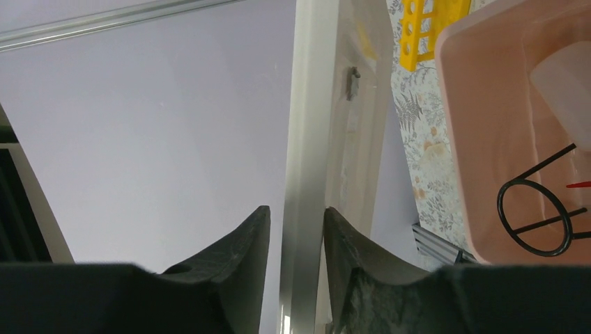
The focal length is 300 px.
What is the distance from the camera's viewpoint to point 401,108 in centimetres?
76.0

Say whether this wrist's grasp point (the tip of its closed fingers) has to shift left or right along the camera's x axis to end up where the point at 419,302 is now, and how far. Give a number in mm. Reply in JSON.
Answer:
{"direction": "right", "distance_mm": 17}

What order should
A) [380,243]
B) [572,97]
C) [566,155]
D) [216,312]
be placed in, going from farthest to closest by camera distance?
[380,243] > [566,155] > [572,97] > [216,312]

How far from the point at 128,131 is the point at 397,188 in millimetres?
742

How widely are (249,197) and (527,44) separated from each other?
2.168ft

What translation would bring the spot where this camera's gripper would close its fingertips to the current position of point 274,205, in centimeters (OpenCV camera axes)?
(-6.4, 7.9, 68.4)

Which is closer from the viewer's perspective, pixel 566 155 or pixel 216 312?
pixel 216 312

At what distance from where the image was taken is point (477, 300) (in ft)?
0.101

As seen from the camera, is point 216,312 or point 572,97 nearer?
point 216,312

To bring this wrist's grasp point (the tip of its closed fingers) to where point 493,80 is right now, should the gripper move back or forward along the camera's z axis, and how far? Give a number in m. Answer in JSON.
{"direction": "forward", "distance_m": 0.207}

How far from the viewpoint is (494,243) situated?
1.238 ft

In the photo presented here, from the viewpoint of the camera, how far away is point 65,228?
771 mm

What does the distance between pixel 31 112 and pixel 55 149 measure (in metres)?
0.102

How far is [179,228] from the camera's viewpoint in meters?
0.811

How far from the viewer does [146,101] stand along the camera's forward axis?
2.480 feet

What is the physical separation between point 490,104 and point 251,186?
1.953 ft

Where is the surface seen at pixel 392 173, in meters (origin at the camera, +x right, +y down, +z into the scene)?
(0.270, 0.009, 0.861)

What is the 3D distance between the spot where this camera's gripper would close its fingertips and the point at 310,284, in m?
0.040

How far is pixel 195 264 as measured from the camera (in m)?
0.073

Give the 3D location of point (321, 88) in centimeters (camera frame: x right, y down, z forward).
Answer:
(0.9, -3.1, 11.6)

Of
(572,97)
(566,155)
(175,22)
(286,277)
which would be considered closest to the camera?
(286,277)

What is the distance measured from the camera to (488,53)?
349 mm

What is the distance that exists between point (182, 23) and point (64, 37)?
0.270 meters

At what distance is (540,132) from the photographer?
370 millimetres

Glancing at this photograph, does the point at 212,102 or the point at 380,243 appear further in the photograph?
the point at 380,243

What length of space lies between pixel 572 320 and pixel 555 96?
397mm

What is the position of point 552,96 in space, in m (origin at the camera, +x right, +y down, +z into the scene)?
(0.277, -0.081, 0.326)
